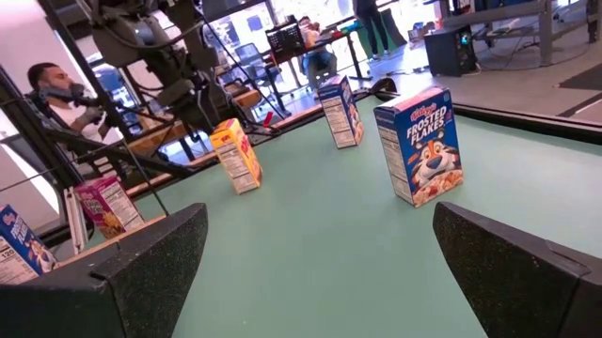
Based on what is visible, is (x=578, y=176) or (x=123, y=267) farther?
(x=578, y=176)

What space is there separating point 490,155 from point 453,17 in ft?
11.585

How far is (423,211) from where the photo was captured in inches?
14.06

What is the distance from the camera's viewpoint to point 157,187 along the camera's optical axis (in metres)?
0.805

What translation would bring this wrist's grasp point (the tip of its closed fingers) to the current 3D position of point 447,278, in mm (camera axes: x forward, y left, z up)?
(164, -121, -79)

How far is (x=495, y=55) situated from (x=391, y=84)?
3.233 m

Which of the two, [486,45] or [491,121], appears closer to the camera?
[491,121]

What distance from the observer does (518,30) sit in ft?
10.404

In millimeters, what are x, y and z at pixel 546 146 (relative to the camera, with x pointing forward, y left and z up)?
(381, -307, 28)

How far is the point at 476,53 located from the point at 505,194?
389.7 cm

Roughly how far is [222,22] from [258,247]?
11.078 feet

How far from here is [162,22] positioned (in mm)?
524

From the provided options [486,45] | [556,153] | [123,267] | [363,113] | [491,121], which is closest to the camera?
[123,267]

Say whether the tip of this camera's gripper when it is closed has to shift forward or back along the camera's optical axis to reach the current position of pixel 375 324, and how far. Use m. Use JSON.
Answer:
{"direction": "forward", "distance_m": 0.149}

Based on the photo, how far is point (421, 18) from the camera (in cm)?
359.5

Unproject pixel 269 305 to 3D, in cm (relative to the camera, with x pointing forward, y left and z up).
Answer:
(31.5, 3.2, -14.0)

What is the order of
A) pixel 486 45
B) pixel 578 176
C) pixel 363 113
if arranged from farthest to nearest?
pixel 486 45
pixel 363 113
pixel 578 176

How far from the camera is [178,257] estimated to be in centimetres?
8.1

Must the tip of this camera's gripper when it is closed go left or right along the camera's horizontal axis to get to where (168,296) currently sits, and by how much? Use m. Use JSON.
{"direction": "left", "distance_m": 0.044}

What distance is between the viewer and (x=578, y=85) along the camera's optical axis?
2.137 m

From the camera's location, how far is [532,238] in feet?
0.272

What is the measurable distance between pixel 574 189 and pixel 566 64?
304.7 cm

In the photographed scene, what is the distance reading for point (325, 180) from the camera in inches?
19.62

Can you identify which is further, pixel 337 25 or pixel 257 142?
pixel 337 25

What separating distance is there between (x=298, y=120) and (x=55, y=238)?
0.667 meters

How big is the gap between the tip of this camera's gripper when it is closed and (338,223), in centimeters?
29.0

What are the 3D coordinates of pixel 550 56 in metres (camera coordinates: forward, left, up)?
(2.697, -2.214, 0.998)
